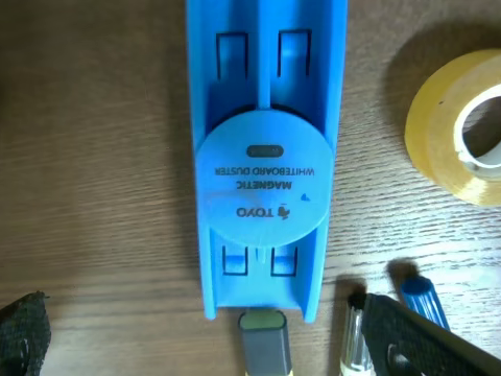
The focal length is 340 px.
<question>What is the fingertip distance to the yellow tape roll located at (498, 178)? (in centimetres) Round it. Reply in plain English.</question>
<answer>12 cm, roughly.</answer>
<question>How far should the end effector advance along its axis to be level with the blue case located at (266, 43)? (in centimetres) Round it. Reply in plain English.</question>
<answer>The blue case located at (266, 43): 5 cm.</answer>
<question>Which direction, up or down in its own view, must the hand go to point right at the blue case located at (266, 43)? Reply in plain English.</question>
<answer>Up.</answer>
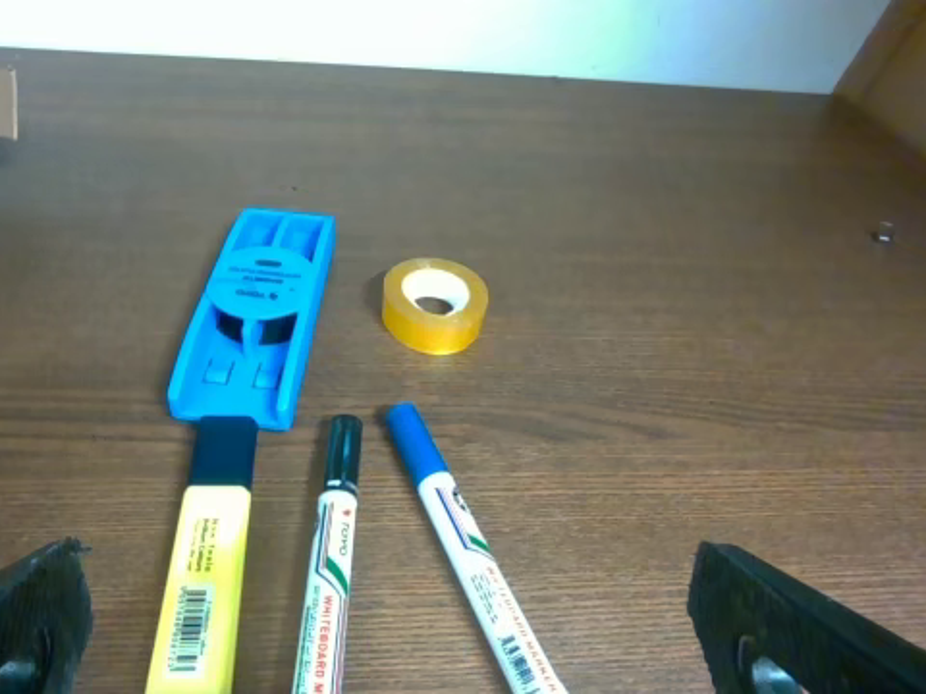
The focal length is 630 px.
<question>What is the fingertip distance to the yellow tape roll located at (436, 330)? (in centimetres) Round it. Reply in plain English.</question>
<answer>22 cm, roughly.</answer>
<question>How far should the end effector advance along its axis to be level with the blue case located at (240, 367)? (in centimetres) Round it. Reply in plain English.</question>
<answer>The blue case located at (240, 367): 19 cm.</answer>
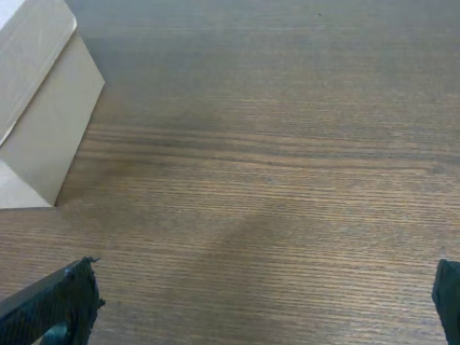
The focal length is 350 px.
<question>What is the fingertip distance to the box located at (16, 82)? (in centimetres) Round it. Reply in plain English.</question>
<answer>21 cm, roughly.</answer>
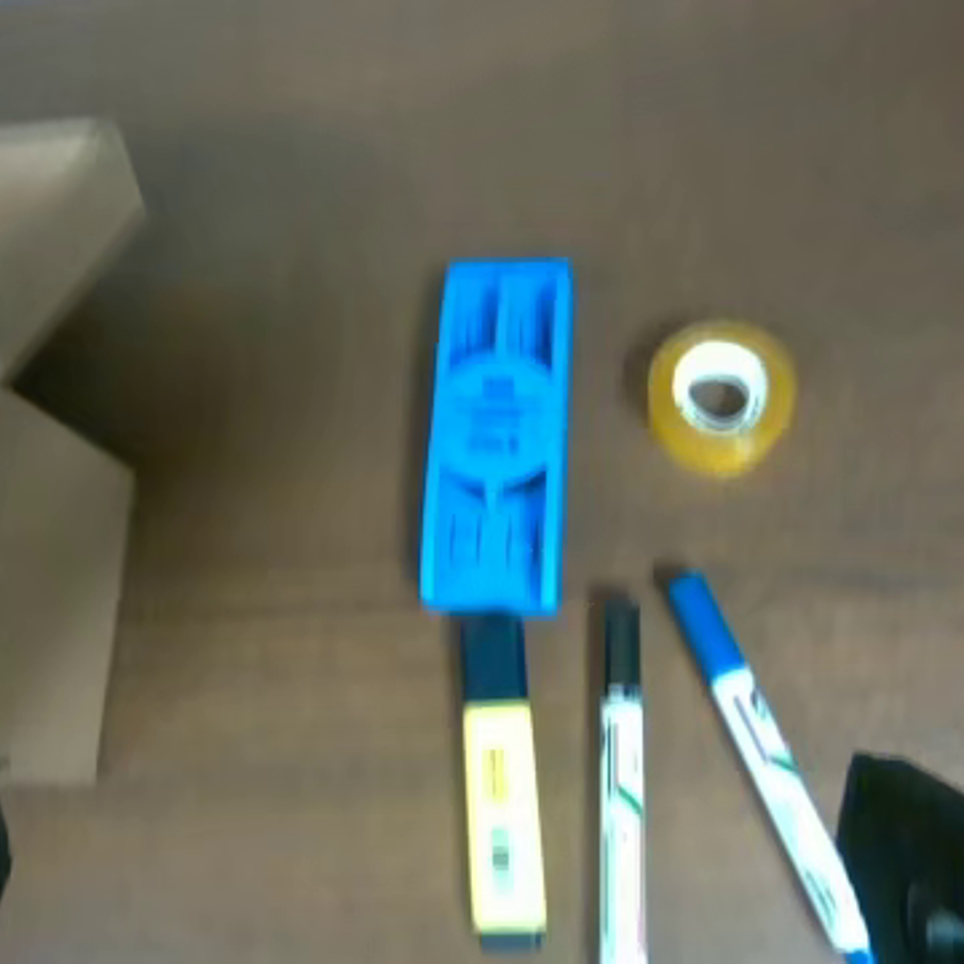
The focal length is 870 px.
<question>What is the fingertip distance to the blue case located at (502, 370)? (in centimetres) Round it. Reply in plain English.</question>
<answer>26 cm, roughly.</answer>
